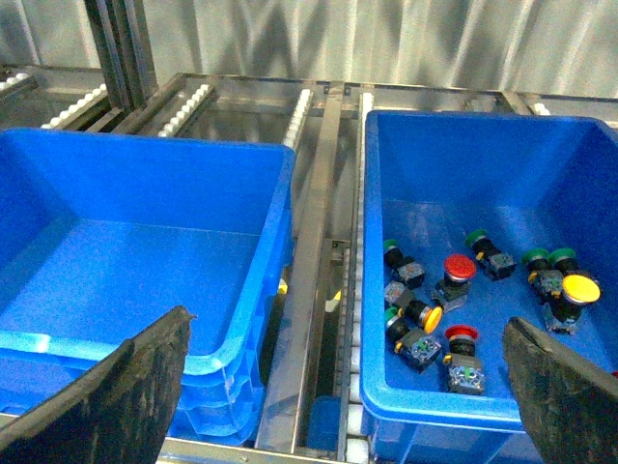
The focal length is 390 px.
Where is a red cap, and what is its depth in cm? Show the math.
Location: (459, 266)
Endpoints: (444, 266), (474, 266)
Apparent size = 474 - 444 = 30 px
Real size ≈ 3.9 cm
Depth = focal length * real size / apparent size = 390 * 3.9 / 30 = 50.7 cm
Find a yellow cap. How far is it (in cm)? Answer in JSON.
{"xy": [432, 317], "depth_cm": 48.4}
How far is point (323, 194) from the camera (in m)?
0.66
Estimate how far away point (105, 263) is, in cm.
58.7
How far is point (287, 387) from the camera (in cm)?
40.4
